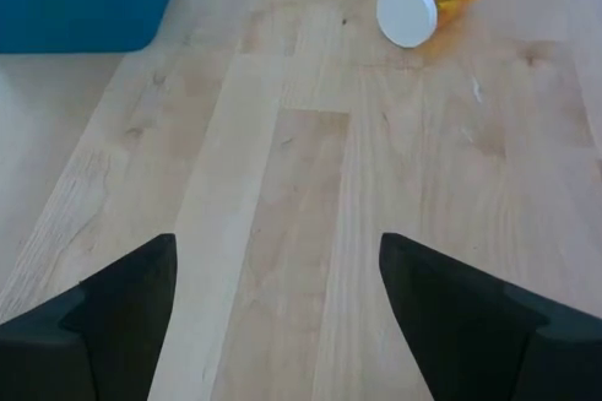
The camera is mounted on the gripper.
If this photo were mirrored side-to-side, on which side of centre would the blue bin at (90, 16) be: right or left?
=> Right
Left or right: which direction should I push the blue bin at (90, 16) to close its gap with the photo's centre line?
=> Right
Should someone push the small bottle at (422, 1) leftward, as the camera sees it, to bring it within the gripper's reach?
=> Yes
